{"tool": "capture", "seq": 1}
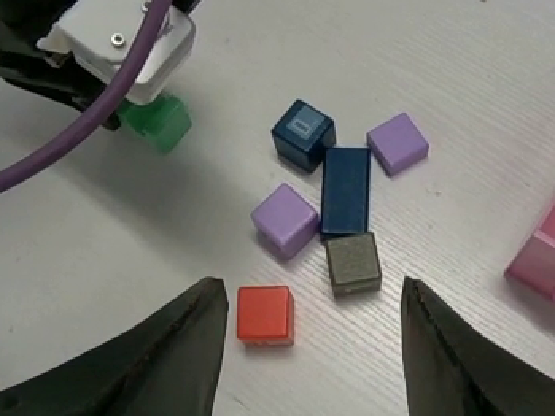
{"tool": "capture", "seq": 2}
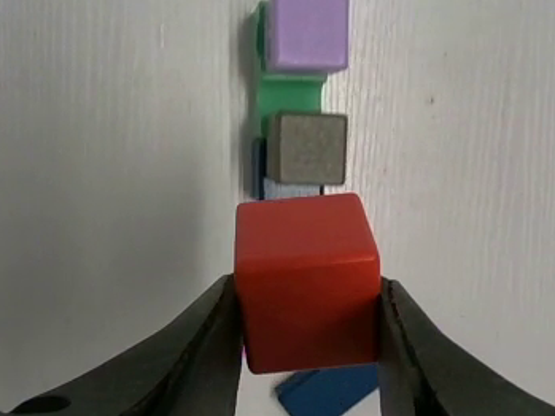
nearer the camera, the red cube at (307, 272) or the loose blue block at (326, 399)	the red cube
